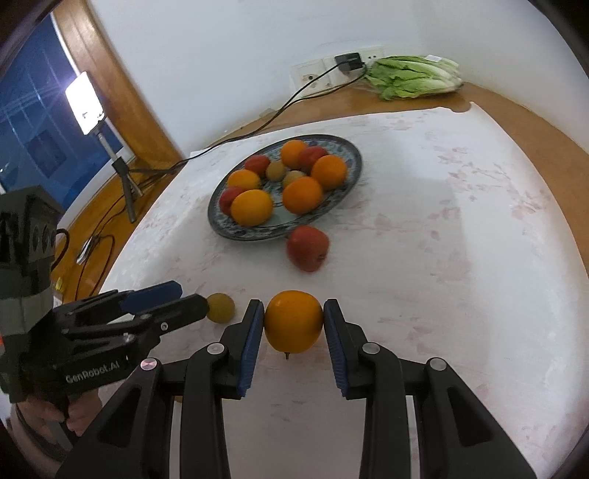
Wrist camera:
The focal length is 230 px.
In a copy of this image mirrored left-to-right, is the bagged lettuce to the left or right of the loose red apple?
left
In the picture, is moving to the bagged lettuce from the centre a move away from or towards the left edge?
away from
